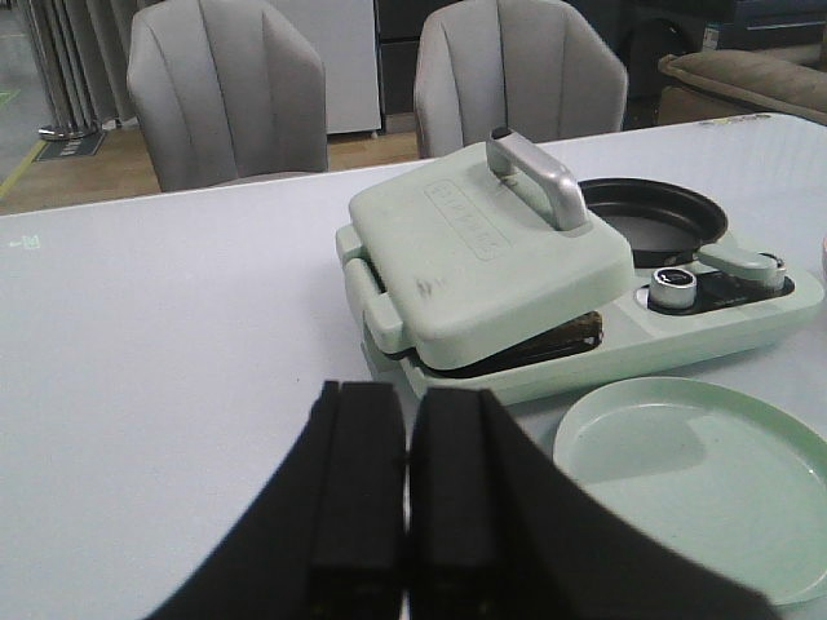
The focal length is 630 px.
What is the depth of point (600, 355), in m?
0.456
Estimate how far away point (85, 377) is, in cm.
54.7
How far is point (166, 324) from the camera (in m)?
0.613
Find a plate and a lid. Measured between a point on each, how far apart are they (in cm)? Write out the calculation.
Plate: at (704, 465), depth ≈ 42.9 cm
Lid: at (489, 255), depth ≈ 46.4 cm
Gap across the image ≈ 20.1 cm
Depth gap = 46.4 − 42.9 = 3.5 cm
Total distance = √(gap across the image² + depth gap²) = √(20.1² + 3.5²) = 20.4 cm
